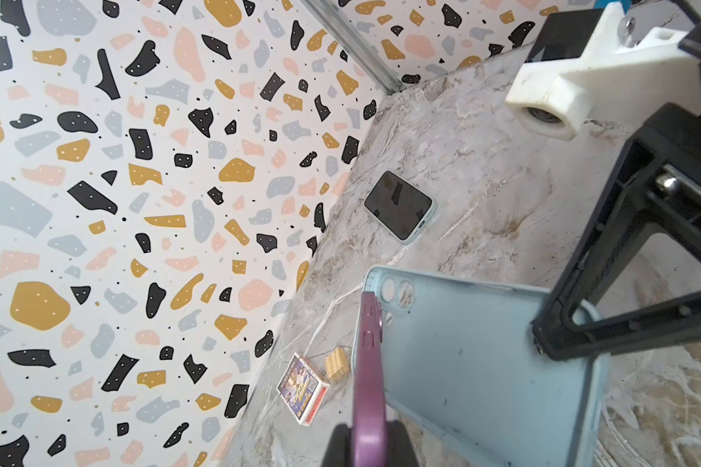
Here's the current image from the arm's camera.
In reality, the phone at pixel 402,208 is 7.1 cm wide.
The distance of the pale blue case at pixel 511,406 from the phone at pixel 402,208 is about 40.6 cm.
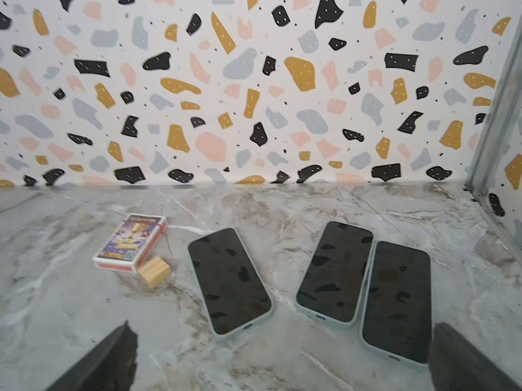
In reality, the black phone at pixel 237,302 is 7.0 cm wide.
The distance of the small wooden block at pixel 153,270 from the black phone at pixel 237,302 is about 12.2 cm.
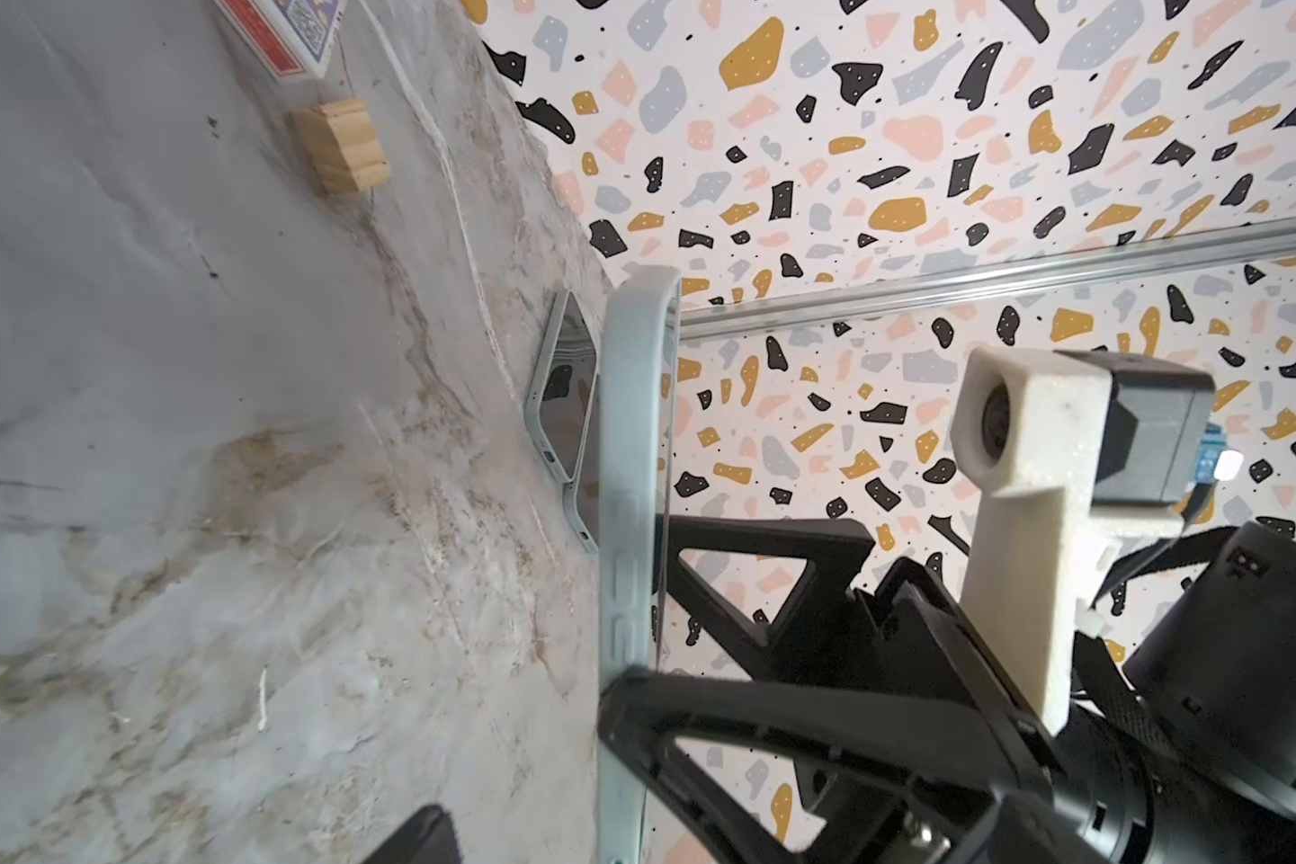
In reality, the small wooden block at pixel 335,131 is 2.9 cm wide.
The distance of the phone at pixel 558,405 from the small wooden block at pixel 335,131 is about 22.7 cm.
